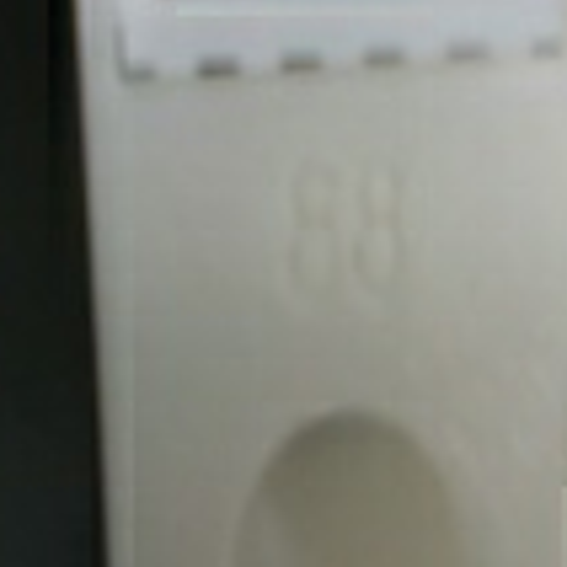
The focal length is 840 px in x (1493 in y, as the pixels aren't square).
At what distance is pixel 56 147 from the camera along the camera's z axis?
0.230 metres

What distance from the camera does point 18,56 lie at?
0.226 meters

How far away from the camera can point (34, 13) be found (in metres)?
0.224

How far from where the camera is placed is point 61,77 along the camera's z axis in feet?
0.744

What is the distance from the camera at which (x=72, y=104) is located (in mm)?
228

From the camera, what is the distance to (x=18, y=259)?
23.5 cm

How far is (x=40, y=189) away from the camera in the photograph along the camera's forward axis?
0.232 metres
